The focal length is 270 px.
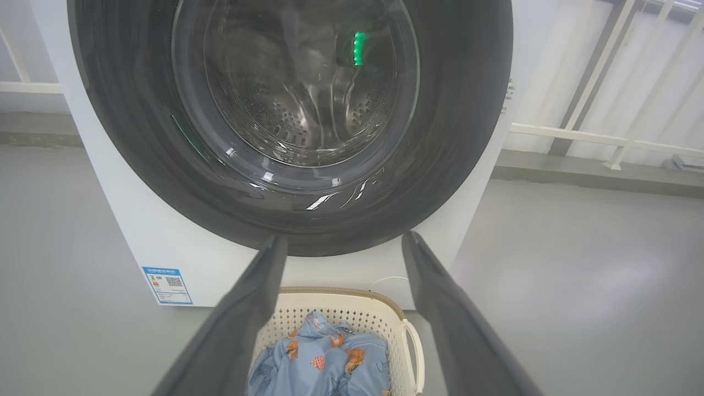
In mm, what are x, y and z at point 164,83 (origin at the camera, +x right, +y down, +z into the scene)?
(-232, -160, 328)

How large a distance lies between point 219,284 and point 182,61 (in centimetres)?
39.0

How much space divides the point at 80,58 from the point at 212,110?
5.69 inches

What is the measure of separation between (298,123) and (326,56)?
10.3 cm

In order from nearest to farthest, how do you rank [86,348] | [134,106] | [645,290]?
1. [134,106]
2. [86,348]
3. [645,290]

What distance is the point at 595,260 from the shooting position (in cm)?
87.8

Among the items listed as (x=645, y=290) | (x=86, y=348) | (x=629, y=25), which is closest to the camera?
(x=86, y=348)

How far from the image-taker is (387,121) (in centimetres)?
38.9

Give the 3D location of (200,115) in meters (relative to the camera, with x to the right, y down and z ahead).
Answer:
(-0.208, -0.133, 0.369)

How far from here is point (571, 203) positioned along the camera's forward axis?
120.9 cm

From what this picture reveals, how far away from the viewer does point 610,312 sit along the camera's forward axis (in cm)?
69.8

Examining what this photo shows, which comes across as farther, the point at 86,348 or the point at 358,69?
the point at 86,348

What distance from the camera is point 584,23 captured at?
1151 mm

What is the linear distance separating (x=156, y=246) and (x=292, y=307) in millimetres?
262

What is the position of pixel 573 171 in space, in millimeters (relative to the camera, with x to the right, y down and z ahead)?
(1143, -210, 1366)

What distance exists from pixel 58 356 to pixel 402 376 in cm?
62.8

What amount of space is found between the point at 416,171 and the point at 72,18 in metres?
0.430

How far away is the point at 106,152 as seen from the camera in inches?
14.58

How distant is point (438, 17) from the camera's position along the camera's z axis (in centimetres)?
28.2

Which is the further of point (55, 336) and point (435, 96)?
point (55, 336)

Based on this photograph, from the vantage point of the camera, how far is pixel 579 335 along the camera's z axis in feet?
2.070

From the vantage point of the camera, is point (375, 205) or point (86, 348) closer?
point (375, 205)

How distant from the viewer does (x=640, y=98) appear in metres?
1.307
